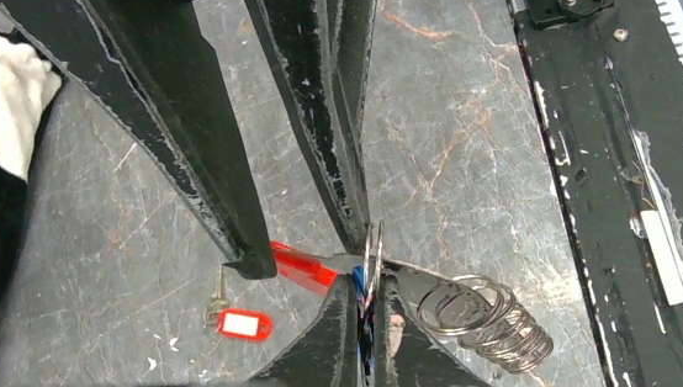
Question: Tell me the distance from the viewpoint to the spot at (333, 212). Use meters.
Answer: Approx. 0.118 meters

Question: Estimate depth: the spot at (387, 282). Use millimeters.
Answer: Approx. 138 millimeters

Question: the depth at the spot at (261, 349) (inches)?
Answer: Approx. 16.7 inches

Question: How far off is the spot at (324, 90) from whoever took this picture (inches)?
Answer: Approx. 4.0 inches

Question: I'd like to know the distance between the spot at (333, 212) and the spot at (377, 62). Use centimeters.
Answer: Approx. 41.1 centimeters

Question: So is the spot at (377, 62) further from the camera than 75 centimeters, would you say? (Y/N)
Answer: N

